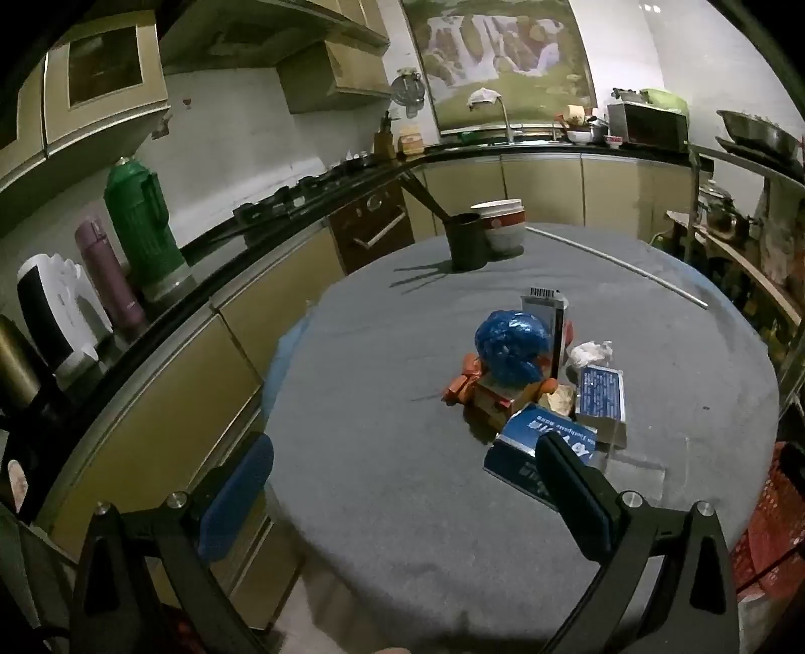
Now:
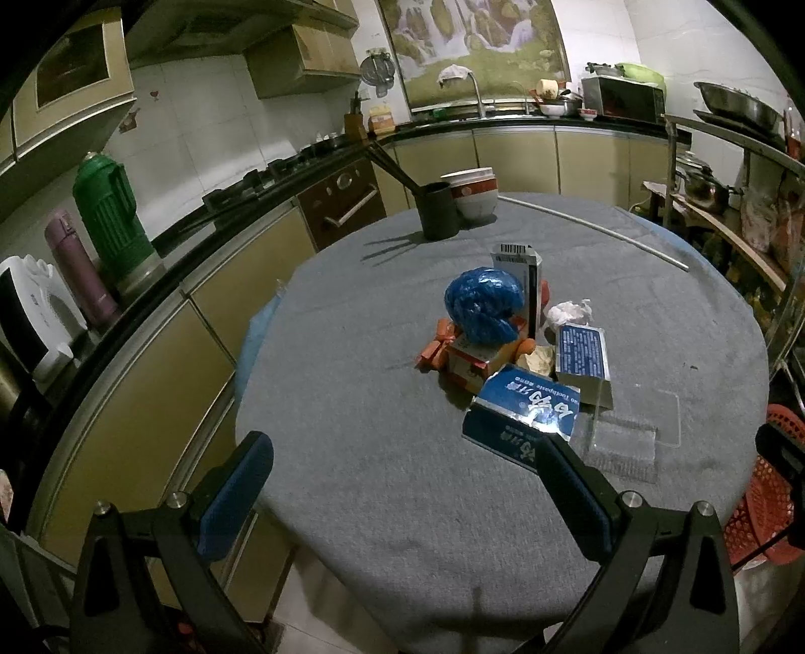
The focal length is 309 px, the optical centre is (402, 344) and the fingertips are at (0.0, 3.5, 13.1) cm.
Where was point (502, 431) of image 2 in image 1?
[522, 467]
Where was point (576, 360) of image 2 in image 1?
[595, 402]
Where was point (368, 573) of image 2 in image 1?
[384, 592]
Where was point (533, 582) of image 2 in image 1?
[538, 609]
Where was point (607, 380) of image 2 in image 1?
[623, 421]
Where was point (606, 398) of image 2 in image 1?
[620, 437]
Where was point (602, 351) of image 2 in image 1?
[620, 393]
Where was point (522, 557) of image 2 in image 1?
[530, 585]
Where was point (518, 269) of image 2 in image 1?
[546, 312]
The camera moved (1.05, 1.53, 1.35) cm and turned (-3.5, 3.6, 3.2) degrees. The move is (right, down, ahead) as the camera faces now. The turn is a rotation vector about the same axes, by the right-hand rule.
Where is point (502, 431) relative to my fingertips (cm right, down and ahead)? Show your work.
Same point in image 1: (522, 467)
Lens distortion: too large to triangulate
Depth ≈ 24.4 cm
Right of the camera ≈ 8.4 cm
Down from the camera ≈ 7.3 cm
Offset = (right, down, depth) − fingertips = (8.4, 7.3, 24.4) − (0.0, 3.5, 13.1) = (8.4, 3.8, 11.3) cm
If I closed now, would that point be between the fingertips? no
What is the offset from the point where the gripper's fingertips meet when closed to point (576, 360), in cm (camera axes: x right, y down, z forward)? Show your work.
Same point in image 1: (595, 402)
Lens distortion: too large to triangulate
Depth ≈ 25.1 cm
Right of the camera ≈ 16.0 cm
Down from the camera ≈ 1.5 cm
Offset = (right, down, depth) − fingertips = (16.0, 1.5, 25.1) − (0.0, 3.5, 13.1) = (16.0, -2.0, 12.0) cm
If I closed now, would that point be between the fingertips? no
